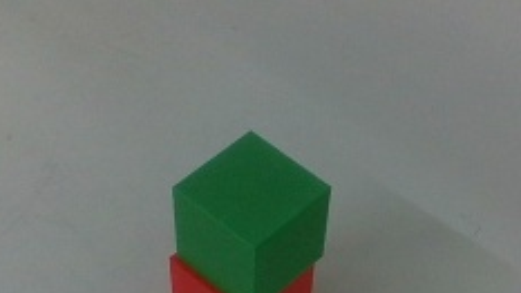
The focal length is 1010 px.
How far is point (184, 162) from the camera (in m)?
0.583
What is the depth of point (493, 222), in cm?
56.6
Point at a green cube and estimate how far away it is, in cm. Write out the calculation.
Position in the image: (253, 202)
Edges: (196, 272), (301, 168)
Span in pixels = √((301 - 196)² + (272 - 168)²) = 148 px
Actual span ≈ 7.0 cm
Distance from the camera = focal length · actual span / span in pixels = 1010 · 7.0 / 148 = 47.8 cm
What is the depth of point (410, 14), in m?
0.658
